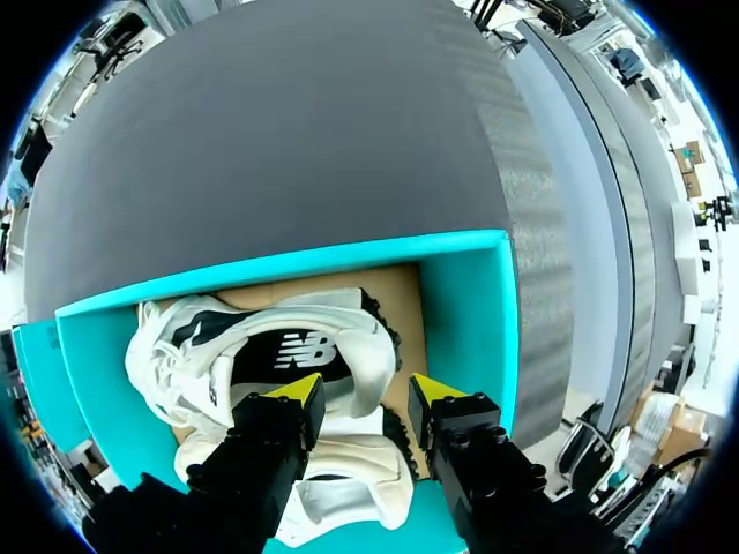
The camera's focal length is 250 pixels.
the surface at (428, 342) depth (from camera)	23 centimetres
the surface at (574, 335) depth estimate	27 centimetres
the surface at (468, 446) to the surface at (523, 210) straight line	30 centimetres
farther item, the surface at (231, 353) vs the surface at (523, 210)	the surface at (523, 210)
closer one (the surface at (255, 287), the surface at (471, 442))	the surface at (471, 442)
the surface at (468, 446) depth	6 centimetres
